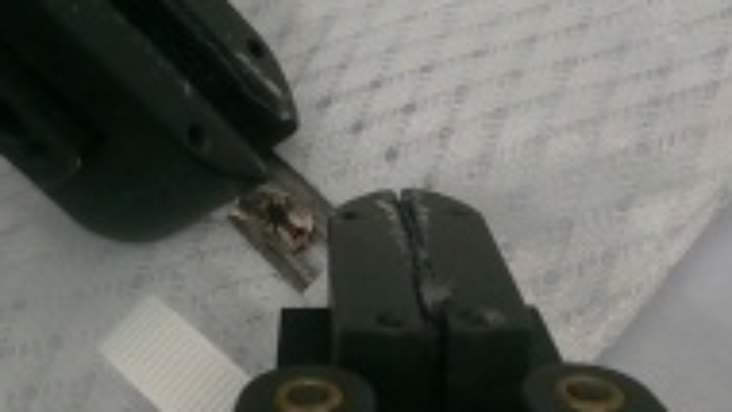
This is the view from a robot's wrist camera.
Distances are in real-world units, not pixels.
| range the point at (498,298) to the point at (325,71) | 6 centimetres |
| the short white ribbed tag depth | 11 centimetres |
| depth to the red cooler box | red cooler box not found |
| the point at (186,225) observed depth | 11 centimetres |
